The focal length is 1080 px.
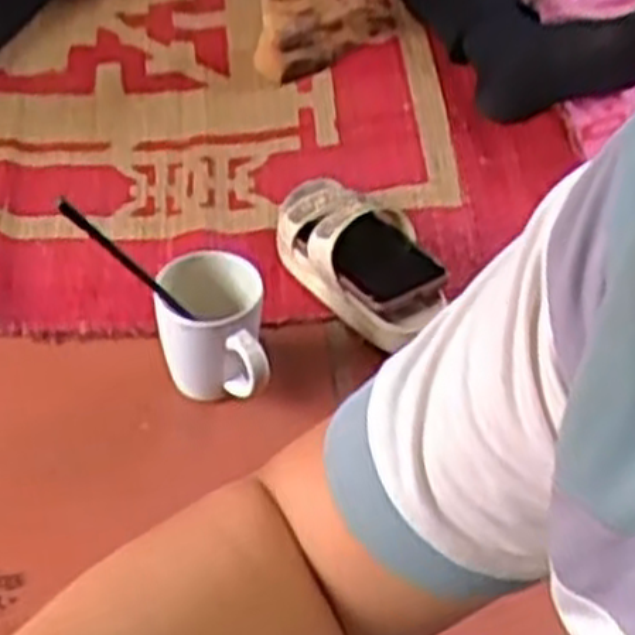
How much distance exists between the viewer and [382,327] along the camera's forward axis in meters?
0.905

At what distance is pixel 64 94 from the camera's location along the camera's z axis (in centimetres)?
121.9

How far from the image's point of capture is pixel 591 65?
1.112m

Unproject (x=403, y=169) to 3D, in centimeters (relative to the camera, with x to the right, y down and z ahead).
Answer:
(8.2, -14.3, 111.0)

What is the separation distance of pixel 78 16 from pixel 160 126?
23.0cm

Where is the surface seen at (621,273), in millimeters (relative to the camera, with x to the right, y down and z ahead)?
(72, -9, 271)

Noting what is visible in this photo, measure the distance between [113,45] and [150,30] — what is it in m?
0.047

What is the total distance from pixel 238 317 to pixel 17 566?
0.829 ft

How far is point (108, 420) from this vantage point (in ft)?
2.920

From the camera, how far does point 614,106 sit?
1141 millimetres

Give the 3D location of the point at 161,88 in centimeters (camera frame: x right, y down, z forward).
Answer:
(-17.5, -25.1, 123.0)

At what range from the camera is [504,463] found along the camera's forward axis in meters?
0.309

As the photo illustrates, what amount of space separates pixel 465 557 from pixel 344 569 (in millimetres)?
56

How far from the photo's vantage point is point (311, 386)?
2.944 feet

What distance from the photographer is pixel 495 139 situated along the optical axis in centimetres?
113.8

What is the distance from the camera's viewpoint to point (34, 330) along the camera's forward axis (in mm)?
950

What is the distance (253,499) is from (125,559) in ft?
0.170

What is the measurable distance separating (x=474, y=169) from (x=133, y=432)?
0.444 metres
